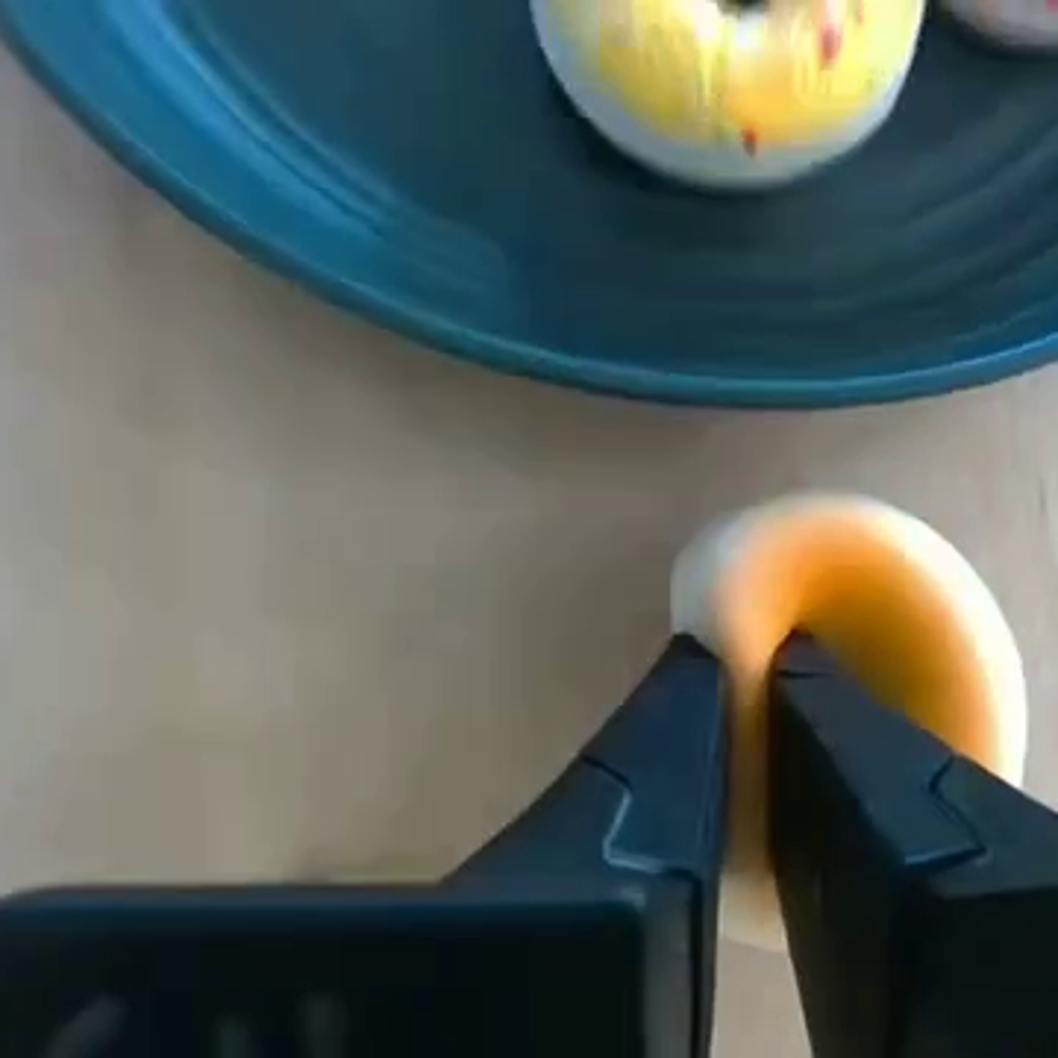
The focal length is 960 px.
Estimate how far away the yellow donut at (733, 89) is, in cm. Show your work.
Actual size ≈ 3.9 cm
Edge pixels: (565, 92), (894, 92)
Size in the image = 894 - 565 = 329 px
Depth = focal length · actual size / size in the image = 960 · 3.9 / 329 = 11.4 cm
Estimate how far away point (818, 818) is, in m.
0.079
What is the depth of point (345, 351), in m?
0.122
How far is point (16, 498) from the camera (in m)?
0.114
